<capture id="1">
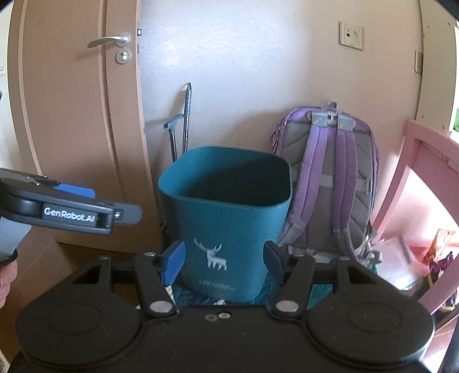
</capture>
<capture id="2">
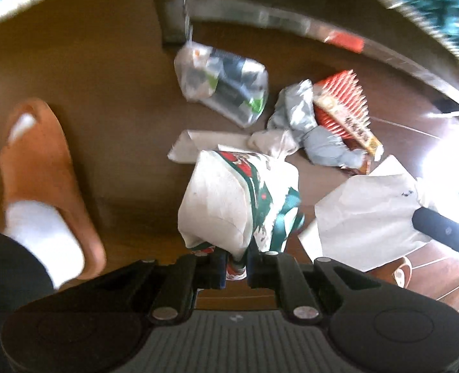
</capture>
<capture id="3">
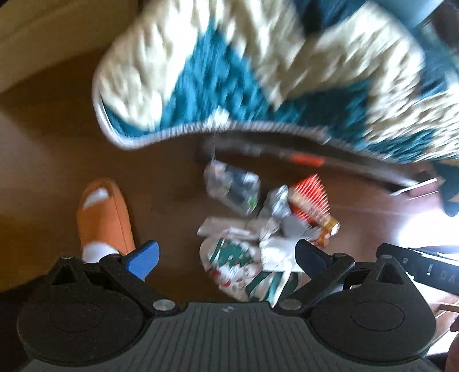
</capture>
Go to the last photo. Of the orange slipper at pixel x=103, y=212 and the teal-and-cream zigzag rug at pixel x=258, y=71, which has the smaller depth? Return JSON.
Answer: {"estimate": "teal-and-cream zigzag rug"}
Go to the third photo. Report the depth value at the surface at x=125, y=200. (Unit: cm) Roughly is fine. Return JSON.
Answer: {"estimate_cm": 41}
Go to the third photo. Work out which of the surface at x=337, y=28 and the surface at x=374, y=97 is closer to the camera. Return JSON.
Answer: {"estimate": "surface at x=337, y=28"}
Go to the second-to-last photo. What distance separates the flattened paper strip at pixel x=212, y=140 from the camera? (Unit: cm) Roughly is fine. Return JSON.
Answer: {"estimate_cm": 28}
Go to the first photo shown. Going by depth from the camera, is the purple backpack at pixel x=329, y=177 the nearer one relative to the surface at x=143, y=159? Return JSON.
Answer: {"estimate": true}
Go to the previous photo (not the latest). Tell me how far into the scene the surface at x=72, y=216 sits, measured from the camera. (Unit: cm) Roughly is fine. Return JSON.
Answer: {"estimate_cm": 27}
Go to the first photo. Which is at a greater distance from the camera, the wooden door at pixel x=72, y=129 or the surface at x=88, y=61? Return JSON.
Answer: {"estimate": "wooden door at pixel x=72, y=129"}
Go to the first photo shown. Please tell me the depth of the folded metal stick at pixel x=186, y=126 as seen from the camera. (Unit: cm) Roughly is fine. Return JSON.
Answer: {"estimate_cm": 71}
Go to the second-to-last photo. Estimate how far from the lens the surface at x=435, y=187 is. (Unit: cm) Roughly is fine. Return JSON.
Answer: {"estimate_cm": 37}
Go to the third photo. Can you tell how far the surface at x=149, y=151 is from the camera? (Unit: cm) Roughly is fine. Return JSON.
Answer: {"estimate_cm": 44}
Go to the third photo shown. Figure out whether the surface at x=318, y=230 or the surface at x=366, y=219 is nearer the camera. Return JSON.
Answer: {"estimate": "surface at x=318, y=230"}
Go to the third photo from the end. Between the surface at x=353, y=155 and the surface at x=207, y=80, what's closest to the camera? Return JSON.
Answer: {"estimate": "surface at x=353, y=155"}
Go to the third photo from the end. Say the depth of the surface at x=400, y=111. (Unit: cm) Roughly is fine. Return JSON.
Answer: {"estimate_cm": 51}
